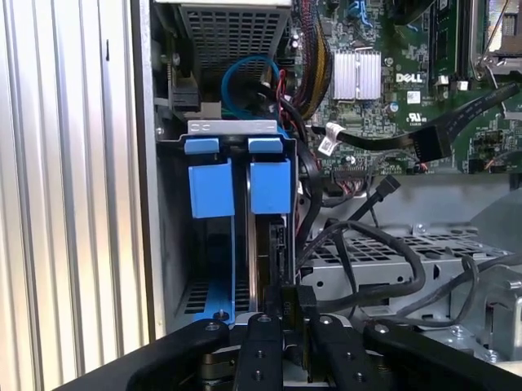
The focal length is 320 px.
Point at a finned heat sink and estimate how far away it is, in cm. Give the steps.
Position in the image: (356, 72)
Edges: (357, 50), (357, 99)
Span in the image = 99 - 50 = 49 px
Real span ≈ 4.3 cm
Distance = focal length × real span / span in the image = 320 × 4.3 / 49 = 28.1 cm
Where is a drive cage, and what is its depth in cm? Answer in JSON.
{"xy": [212, 191], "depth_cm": 16.0}
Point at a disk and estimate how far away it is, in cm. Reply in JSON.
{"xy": [269, 186], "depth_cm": 16.3}
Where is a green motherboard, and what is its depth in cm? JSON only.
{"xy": [409, 105], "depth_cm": 30.5}
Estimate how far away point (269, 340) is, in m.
0.100
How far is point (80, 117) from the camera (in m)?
0.297
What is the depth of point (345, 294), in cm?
23.3
